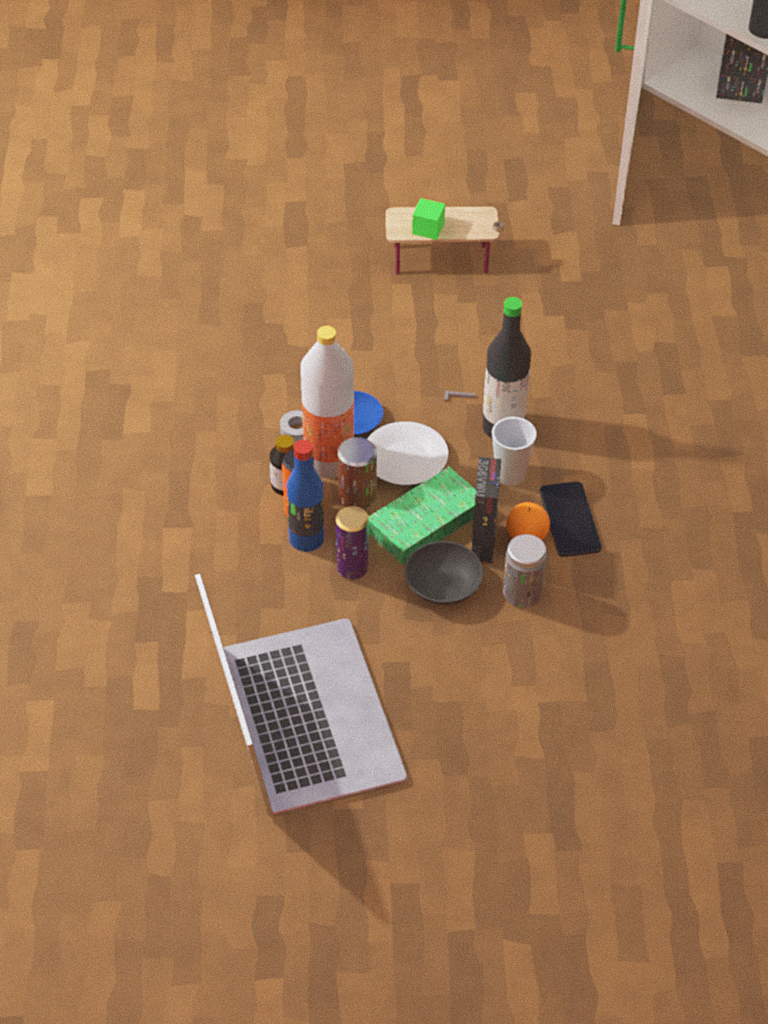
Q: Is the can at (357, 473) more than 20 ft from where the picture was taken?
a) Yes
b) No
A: b
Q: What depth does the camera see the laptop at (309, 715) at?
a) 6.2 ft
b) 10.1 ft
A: b
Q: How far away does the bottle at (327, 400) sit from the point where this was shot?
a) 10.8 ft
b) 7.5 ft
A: a
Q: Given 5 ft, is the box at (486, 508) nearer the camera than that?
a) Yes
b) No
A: b
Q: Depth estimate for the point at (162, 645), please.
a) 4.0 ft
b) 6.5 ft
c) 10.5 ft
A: c
